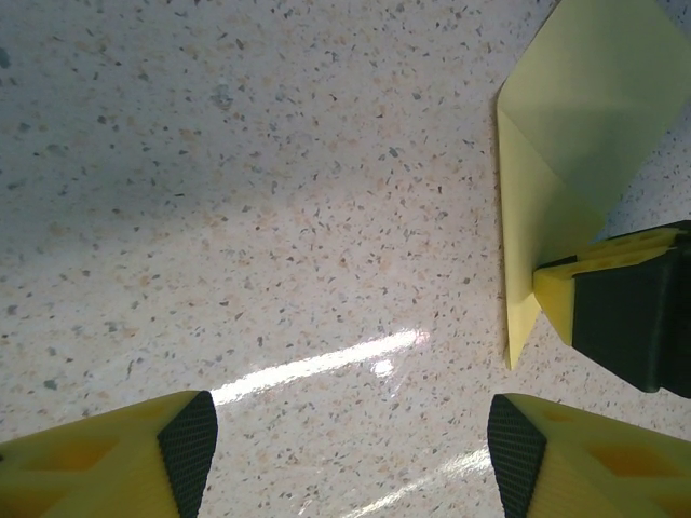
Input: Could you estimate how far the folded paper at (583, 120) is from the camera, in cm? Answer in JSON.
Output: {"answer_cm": 22.3}
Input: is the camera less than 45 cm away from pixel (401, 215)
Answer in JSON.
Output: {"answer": true}
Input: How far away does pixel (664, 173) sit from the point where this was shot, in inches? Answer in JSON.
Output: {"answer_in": 10.1}
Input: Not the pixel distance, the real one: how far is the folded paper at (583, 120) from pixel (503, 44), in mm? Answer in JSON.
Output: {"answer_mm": 66}
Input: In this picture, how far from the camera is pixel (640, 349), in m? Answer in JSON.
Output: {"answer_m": 0.167}
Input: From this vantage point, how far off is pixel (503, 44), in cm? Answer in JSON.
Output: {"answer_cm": 19.5}
